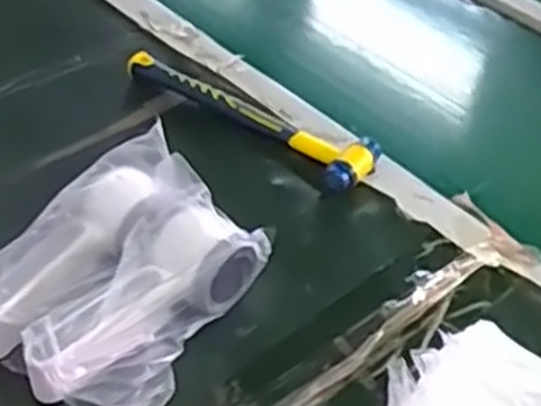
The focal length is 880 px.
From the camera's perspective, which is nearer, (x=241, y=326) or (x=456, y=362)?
(x=456, y=362)

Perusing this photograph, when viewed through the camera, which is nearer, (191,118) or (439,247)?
(439,247)

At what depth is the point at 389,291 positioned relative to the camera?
2.059 feet

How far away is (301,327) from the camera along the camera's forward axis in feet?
1.975

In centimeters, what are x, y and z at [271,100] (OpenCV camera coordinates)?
(0.1, -9.4, 80.4)

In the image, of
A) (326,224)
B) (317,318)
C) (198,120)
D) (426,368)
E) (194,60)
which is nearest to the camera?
(426,368)

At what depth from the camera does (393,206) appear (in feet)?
2.284

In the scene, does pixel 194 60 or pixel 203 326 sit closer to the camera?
pixel 203 326

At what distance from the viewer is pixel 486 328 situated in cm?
52.0

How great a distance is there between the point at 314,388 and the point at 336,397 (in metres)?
0.016

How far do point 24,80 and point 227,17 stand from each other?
170.8 centimetres

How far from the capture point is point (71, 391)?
20.79 inches

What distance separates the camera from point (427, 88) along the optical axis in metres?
2.498

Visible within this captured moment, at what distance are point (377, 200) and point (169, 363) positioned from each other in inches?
9.16

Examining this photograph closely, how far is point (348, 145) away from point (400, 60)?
1.835 metres

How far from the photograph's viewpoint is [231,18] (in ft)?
8.078

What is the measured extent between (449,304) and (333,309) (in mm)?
81

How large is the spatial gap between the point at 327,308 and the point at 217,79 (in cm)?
28.3

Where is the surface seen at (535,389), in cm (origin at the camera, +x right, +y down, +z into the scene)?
(14.9, 10.5, 50.0)

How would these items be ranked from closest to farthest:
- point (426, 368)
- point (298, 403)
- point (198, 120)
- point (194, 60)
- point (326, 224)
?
point (426, 368) → point (298, 403) → point (326, 224) → point (198, 120) → point (194, 60)

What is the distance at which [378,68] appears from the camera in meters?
2.525

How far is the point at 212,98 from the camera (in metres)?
0.762

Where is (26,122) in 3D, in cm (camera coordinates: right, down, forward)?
(-21.7, -7.2, 77.9)
